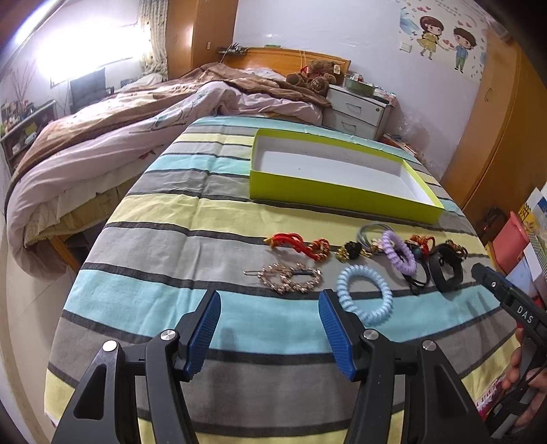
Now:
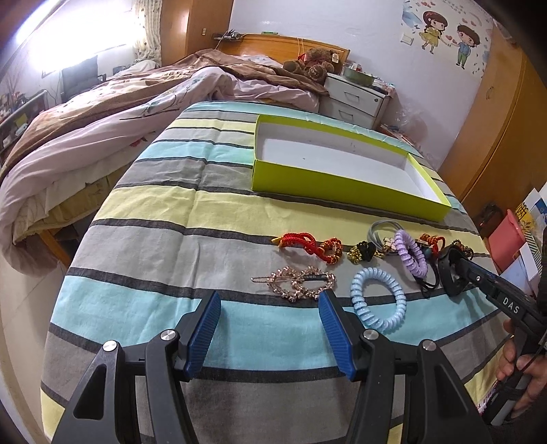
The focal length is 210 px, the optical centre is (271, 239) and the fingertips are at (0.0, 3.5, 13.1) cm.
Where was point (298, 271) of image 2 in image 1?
[287, 267]
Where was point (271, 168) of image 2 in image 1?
[267, 178]
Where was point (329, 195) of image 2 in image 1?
[321, 201]
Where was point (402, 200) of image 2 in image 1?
[395, 205]
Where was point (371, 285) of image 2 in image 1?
[358, 281]
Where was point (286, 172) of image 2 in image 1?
[281, 181]
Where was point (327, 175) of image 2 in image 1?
[320, 183]
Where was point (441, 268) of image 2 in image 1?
[432, 267]
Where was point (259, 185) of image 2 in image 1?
[255, 193]
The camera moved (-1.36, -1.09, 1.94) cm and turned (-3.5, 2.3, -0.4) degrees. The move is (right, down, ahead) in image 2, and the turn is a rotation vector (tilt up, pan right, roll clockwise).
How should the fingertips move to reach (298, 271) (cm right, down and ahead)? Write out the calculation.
In image 1: (287, 267)
Lens distortion: small
Without the rotation = (287, 267) rotated by (3.5, -2.3, 0.4) degrees = (278, 254)
Disparity in x = 278 - 298 = -20 px
Pixels from centre = 278 - 271 = 7 px
Depth = (focal length * move right - pixels from centre * move ahead) / disparity = (210 * (-1.36) - 7 * 1.94) / (-20) = (-285.6 - 13.58) / (-20) = -299.18 / (-20) = 15.0 cm
Right of the camera = (x - centre x) * depth / focal length = (298 - 271) * 15.0 / 210 = 1.9 cm
Down from the camera = (y - centre y) * depth / focal length = (271 - 239) * 15.0 / 210 = 2.3 cm
Offset = (right, down, depth) - fingertips = (1.9, 2.3, 15.0) - (0.0, 3.5, 13.1) = (1.9, -1.2, 1.9) cm
Between the fingers? no
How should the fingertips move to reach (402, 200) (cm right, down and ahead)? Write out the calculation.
In image 1: (395, 205)
Lens distortion: too large to triangulate
Estimated depth ≈ 20.7 cm
Right of the camera ≈ 15.3 cm
Down from the camera ≈ -4.4 cm
Offset = (right, down, depth) - fingertips = (15.3, -4.4, 20.7) - (0.0, 3.5, 13.1) = (15.3, -7.9, 7.6) cm
Between the fingers? no
